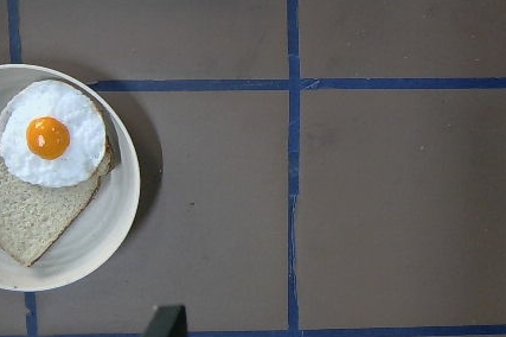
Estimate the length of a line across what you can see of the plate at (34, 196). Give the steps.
True span ≈ 19.8 cm
Endpoints: (34, 65), (34, 290)
Span in pixels = 290 − 65 = 225 px
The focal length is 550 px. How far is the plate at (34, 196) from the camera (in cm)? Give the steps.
Distance from the camera = focal length × true span / span in pixels = 550 × 19.8 / 225 = 48.4 cm
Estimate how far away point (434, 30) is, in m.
0.497
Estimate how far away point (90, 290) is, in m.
0.514
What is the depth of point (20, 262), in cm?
48.8
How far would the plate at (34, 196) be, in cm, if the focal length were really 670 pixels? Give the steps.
Distance from the camera = focal length × true span / span in pixels = 670 × 19.8 / 225 = 59.0 cm
